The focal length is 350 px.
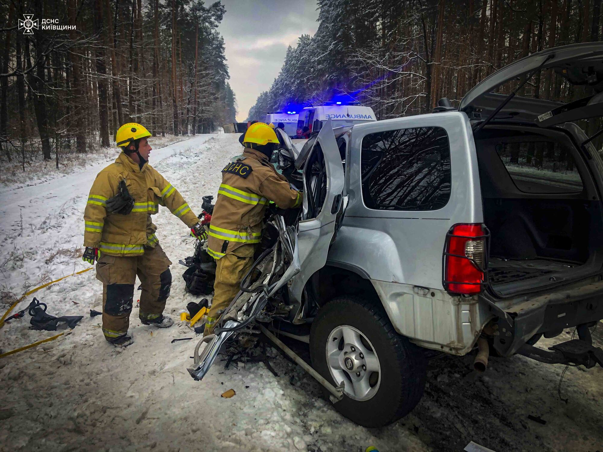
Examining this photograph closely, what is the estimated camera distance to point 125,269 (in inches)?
146

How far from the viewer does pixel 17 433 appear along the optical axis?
239 cm

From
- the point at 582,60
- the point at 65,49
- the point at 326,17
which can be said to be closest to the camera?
the point at 582,60

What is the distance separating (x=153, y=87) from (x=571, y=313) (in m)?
34.2

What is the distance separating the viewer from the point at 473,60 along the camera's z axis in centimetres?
1368

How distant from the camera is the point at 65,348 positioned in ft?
11.6

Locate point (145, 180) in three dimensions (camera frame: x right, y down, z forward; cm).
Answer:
(-172, -51, 381)

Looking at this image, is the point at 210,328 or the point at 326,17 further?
the point at 326,17

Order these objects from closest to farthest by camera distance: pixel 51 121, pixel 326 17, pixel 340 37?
pixel 51 121 < pixel 340 37 < pixel 326 17

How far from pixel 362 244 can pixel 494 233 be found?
1906 millimetres

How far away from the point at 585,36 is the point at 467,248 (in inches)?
590

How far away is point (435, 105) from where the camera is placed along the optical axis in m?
14.1

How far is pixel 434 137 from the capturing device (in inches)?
88.7

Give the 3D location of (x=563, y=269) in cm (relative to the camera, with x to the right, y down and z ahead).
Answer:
(221, 37, 292)

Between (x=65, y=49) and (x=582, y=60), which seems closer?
(x=582, y=60)

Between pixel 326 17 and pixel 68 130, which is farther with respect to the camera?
pixel 326 17

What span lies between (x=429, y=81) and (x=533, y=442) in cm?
1423

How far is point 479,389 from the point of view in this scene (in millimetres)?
2938

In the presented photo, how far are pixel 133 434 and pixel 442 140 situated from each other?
9.41ft

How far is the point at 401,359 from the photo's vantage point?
2195 mm

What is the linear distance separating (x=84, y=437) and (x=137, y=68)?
26.5 m

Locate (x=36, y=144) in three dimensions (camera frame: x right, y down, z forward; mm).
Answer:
(-10267, -3173, 13430)

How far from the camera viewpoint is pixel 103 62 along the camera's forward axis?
55.5 ft
